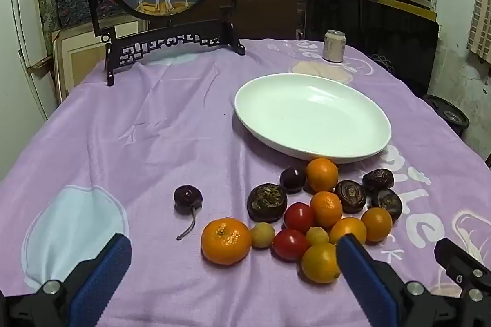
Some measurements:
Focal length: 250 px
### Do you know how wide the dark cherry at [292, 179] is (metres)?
My estimate is 0.029 metres.

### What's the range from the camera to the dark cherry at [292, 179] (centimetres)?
Looks like 27.4 centimetres.

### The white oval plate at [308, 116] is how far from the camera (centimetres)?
Close to 40.1 centimetres.

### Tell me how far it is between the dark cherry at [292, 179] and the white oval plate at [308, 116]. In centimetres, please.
Looks like 16.9 centimetres.

